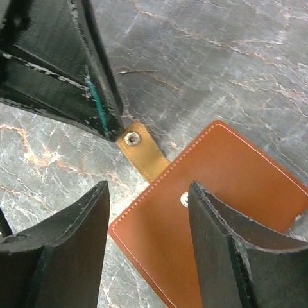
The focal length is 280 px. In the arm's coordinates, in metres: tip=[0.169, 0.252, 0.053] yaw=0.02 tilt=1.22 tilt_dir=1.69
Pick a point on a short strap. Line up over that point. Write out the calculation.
Short strap: at (142, 152)
Going straight down, the gripper lands at: (160, 195)
Offset right in the picture ~ -0.012 m
Offset up in the picture ~ 0.029 m
Picture right, in the arm's axes = (cos(yaw), sin(yaw)) = (cos(0.02), sin(0.02)) = (1.000, 0.020)
Picture up, in the arm's axes = (-sin(yaw), cos(yaw)) = (-0.020, 1.000)
Move = offset right * picture right + offset up * picture up = -0.012 * (1.000, 0.020) + 0.029 * (-0.020, 1.000) = (-0.013, 0.029) m
Target = tip + move = (0.169, 0.252) + (-0.013, 0.029) = (0.156, 0.281) m
Distance to move = sqrt((-0.013)**2 + 0.029**2) = 0.032 m
Lined up already (within 0.02 m)? 0.032 >= 0.02, so no
